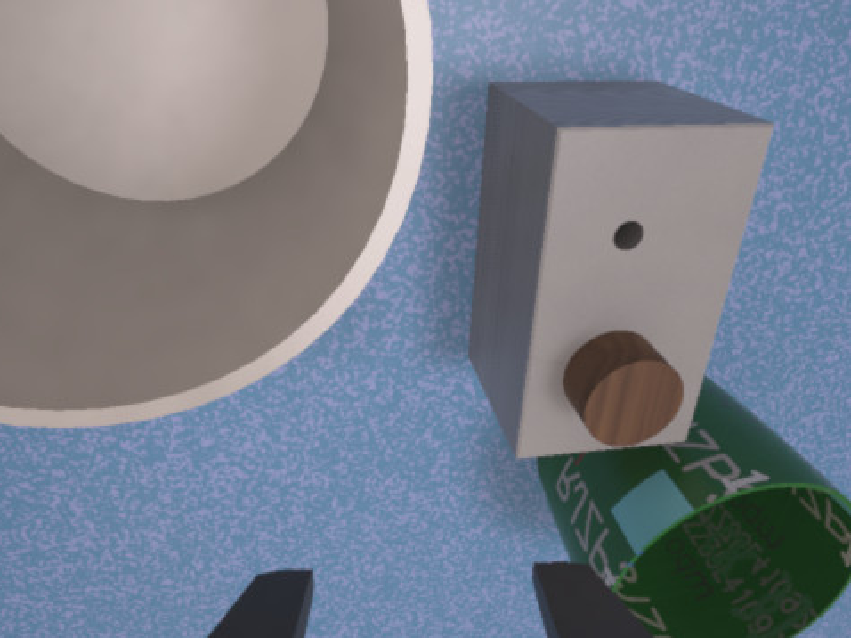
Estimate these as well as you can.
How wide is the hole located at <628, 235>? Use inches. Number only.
0.2
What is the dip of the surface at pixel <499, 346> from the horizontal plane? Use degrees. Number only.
90
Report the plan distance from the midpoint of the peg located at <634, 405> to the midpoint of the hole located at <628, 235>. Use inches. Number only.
1.1
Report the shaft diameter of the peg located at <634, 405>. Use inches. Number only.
0.8
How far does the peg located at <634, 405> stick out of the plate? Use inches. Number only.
0.4
